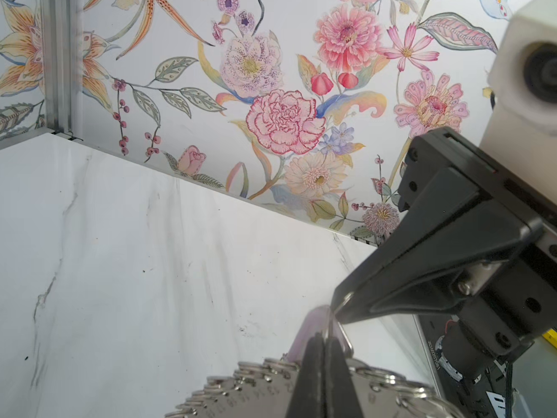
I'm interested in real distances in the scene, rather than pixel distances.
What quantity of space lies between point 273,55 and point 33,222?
427 mm

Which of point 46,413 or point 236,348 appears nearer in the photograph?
point 46,413

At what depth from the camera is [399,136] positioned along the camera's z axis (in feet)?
1.85

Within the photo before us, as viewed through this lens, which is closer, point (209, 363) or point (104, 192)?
point (209, 363)

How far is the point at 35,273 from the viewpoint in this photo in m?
0.36

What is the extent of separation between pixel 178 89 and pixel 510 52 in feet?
1.97

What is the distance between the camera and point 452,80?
0.50 m

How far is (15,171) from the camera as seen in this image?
0.48 m

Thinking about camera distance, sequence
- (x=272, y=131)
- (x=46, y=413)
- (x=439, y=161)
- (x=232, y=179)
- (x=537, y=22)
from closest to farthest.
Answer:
(x=537, y=22) < (x=439, y=161) < (x=46, y=413) < (x=272, y=131) < (x=232, y=179)

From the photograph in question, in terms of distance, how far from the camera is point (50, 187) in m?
0.47

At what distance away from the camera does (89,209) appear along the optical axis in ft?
1.51

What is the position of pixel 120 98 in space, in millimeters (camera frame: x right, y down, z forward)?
(-306, -207, 612)

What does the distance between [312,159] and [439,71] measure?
0.30 meters

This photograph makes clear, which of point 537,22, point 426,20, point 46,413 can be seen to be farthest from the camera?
point 426,20

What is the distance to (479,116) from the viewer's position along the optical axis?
52.0cm

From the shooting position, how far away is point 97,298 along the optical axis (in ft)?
1.18

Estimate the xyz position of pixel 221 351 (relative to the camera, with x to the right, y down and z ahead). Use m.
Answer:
(-0.061, 0.150, 0.347)

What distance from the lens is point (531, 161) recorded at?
10.7 cm

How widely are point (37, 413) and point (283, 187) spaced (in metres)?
0.48

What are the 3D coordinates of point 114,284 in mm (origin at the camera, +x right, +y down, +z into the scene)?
(-188, 82, 378)

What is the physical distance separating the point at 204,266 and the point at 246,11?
0.41 m

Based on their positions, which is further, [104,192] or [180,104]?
[180,104]

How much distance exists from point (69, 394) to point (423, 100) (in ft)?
2.07
